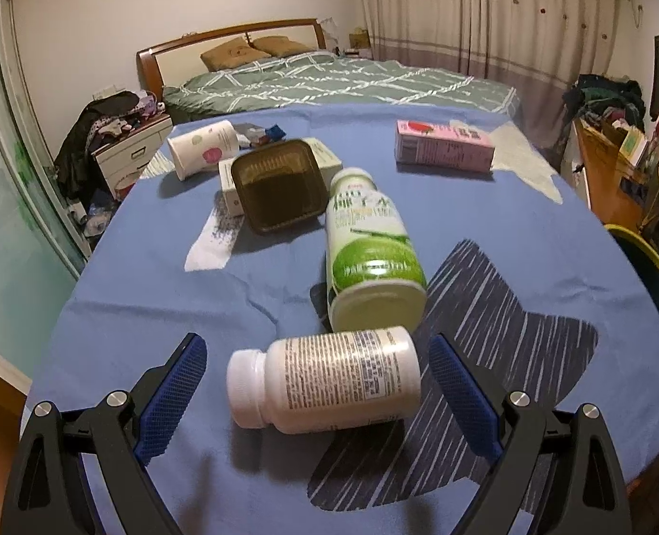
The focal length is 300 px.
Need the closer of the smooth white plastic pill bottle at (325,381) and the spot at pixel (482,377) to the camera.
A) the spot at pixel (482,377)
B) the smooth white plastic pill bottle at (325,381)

A)

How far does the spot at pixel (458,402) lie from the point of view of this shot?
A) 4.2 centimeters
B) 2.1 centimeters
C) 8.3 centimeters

C)

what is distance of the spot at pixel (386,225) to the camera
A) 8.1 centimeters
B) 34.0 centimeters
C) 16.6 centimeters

C)

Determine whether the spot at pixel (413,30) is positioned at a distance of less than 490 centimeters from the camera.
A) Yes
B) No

A)

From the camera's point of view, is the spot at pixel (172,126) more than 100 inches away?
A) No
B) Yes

A)

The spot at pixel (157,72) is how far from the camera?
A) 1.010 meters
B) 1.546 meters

B)

